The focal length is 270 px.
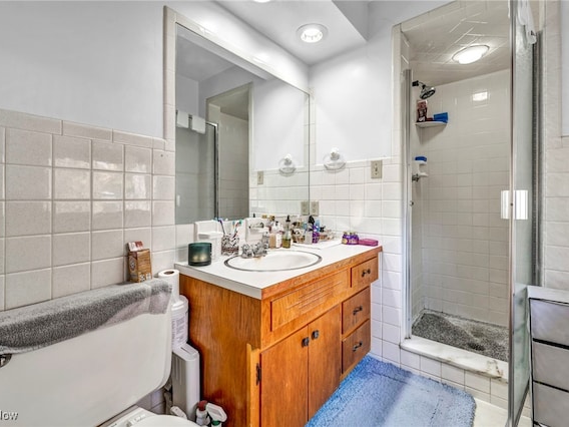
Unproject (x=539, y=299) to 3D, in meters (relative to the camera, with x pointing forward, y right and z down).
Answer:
(1.17, 1.11, 0.37)

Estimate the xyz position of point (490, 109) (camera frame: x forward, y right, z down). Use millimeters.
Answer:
(2235, 1709, -860)

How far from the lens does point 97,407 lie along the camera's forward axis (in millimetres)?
829

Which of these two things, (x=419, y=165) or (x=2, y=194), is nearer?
(x=2, y=194)

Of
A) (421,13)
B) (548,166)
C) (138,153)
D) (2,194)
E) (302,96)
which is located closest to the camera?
(2,194)

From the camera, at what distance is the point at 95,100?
3.28 feet

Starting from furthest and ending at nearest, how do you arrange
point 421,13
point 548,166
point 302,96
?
point 302,96
point 421,13
point 548,166

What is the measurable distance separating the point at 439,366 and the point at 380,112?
5.16 feet

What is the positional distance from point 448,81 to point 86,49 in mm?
2609

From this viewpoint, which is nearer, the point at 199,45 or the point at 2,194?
the point at 2,194

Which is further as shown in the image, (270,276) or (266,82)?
(266,82)

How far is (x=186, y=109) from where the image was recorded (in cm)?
132

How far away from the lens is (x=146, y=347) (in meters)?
0.96

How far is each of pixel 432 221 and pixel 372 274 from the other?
126cm

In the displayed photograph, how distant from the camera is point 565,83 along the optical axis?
131 cm

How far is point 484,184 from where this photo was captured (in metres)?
2.28

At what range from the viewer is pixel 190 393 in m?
1.08

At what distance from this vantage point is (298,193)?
6.60 ft

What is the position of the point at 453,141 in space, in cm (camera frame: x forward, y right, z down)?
(240, 150, -64)

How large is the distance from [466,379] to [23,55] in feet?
7.86

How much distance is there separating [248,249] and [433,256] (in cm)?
193

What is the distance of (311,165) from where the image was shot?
81.3 inches

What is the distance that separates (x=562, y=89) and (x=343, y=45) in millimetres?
1207
